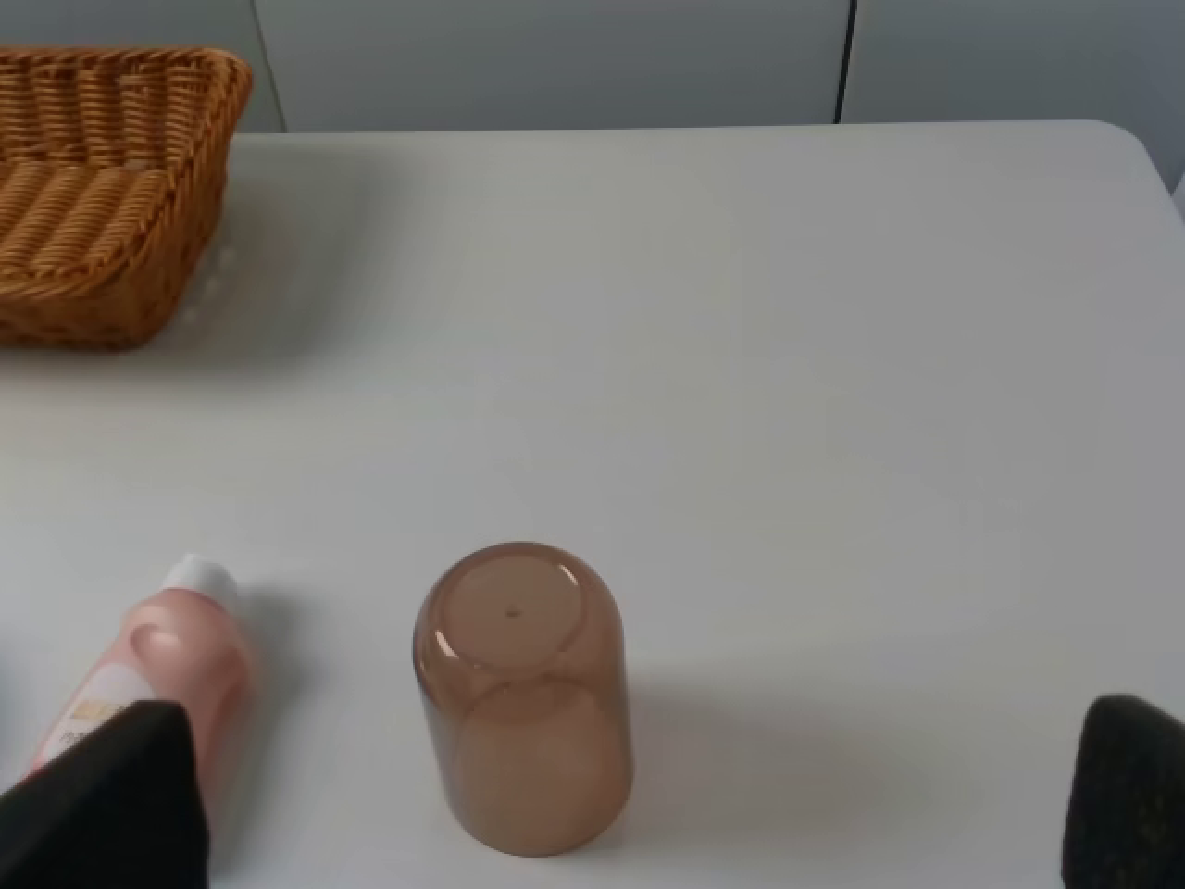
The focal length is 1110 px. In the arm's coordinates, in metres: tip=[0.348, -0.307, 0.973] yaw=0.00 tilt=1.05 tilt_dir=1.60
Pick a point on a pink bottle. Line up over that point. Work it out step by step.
Pink bottle: at (150, 676)
Going straight down, the gripper lands: below the picture
Gap right in the picture ≈ -0.164 m
Gap up in the picture ≈ 0.123 m
Picture right, in the arm's axes = (cos(yaw), sin(yaw)) = (cos(0.00), sin(0.00)) = (1.000, 0.000)
Picture up, in the arm's axes = (-sin(yaw), cos(yaw)) = (0.000, 1.000)
Move = gap right · picture right + gap up · picture up = -0.164 · (1.000, 0.000) + 0.123 · (0.000, 1.000) = (-0.164, 0.123) m
Target = tip + move = (0.348, -0.307) + (-0.164, 0.123) = (0.184, -0.184) m
Distance to move = √((-0.164)² + 0.123²) = 0.205 m
Lined up before the move (within 0.02 m)? 0.205 ≥ 0.02, so no
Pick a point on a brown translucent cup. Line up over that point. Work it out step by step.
Brown translucent cup: at (523, 695)
Going straight down, the gripper lands: below the picture
Gap right in the picture ≈ -0.033 m
Gap up in the picture ≈ 0.087 m
Picture right, in the arm's axes = (cos(yaw), sin(yaw)) = (cos(0.00), sin(0.00)) = (1.000, 0.000)
Picture up, in the arm's axes = (-sin(yaw), cos(yaw)) = (0.000, 1.000)
Move = gap right · picture right + gap up · picture up = -0.033 · (1.000, 0.000) + 0.087 · (0.000, 1.000) = (-0.033, 0.087) m
Target = tip + move = (0.348, -0.307) + (-0.033, 0.087) = (0.315, -0.220) m
Distance to move = √((-0.033)² + 0.087²) = 0.093 m
Lined up before the move (within 0.02 m)? 0.093 ≥ 0.02, so no
